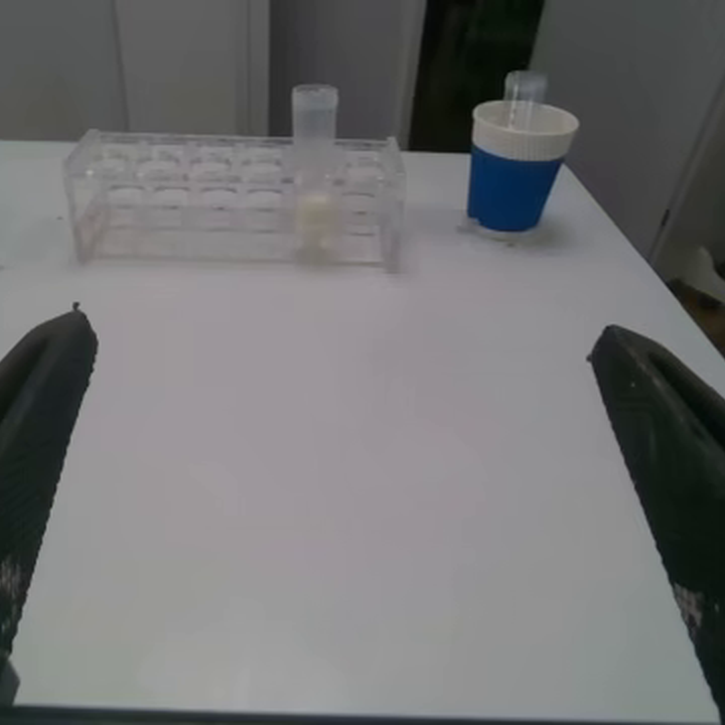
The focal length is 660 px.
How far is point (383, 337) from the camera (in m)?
0.422
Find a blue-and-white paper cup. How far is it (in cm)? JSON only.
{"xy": [520, 154], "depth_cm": 48.0}
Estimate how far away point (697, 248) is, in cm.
170.5
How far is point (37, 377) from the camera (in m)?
0.102
